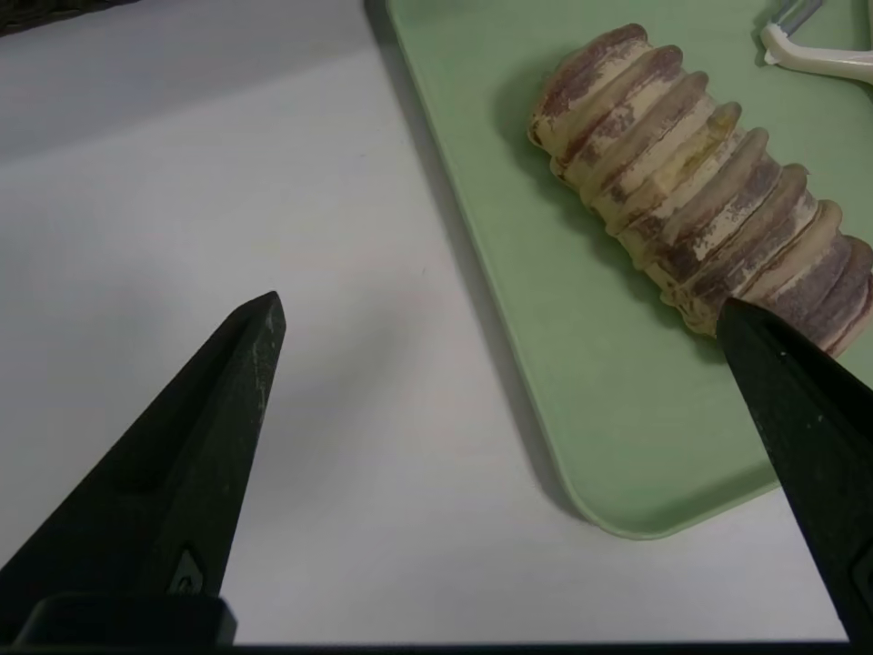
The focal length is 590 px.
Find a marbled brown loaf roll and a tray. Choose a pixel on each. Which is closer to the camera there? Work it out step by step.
Marbled brown loaf roll: pixel (715, 216), depth ≈ 20.7 cm
Tray: pixel (658, 456), depth ≈ 23.6 cm
Compare the depths: 20.7 < 23.6
Closer to the camera: marbled brown loaf roll
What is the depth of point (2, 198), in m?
0.22
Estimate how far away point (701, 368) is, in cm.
24.2
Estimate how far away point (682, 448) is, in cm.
23.7
